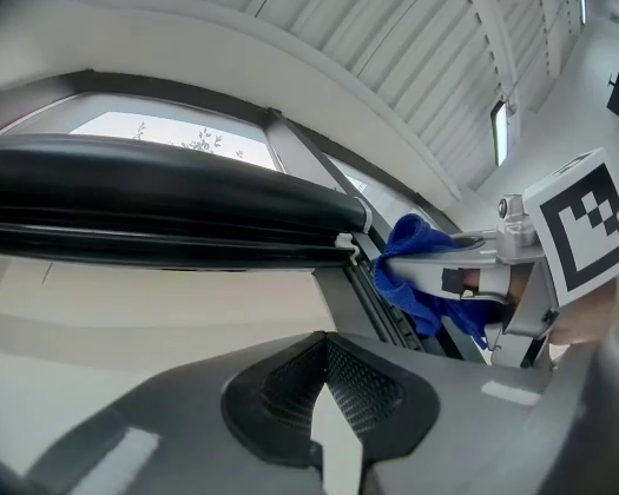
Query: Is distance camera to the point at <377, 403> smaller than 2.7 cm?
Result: No.
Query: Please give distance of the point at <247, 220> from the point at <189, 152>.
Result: About 7.2 cm.
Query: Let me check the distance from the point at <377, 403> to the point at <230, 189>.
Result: About 16.0 cm.
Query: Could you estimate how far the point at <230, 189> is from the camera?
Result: About 12.8 cm.
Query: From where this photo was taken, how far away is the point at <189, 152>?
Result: About 11.6 cm.
